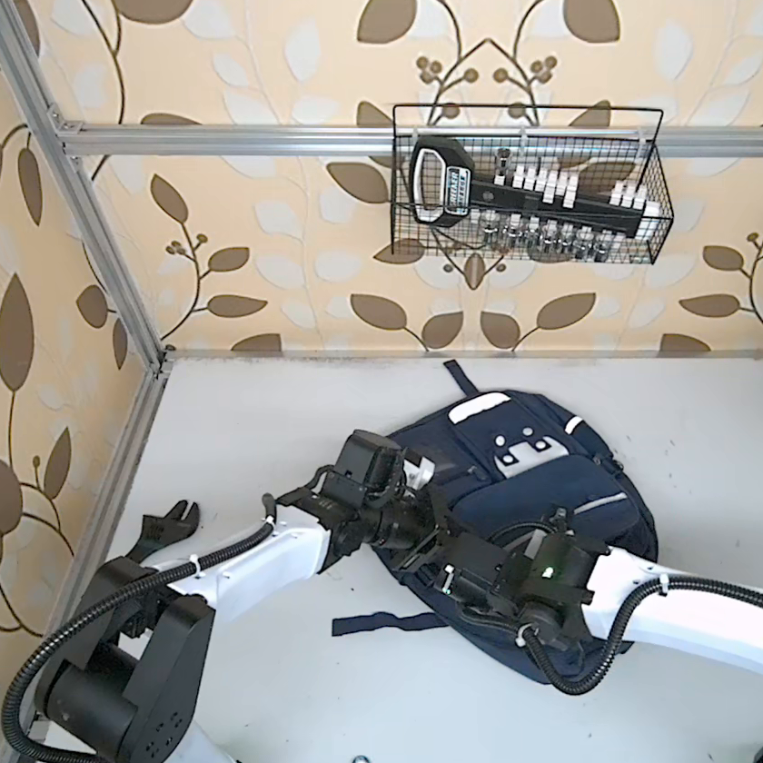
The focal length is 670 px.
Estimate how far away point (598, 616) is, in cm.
53.2
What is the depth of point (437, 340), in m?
1.246
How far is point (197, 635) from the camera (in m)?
0.457
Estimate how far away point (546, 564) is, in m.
0.573
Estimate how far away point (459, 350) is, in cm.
126.9
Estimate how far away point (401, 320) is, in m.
1.215
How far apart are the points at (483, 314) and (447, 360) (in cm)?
10.7
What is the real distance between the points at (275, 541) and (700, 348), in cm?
96.2
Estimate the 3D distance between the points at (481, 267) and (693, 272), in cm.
35.7
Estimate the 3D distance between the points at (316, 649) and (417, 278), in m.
0.775
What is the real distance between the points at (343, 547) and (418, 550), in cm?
13.6
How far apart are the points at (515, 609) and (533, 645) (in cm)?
4.2
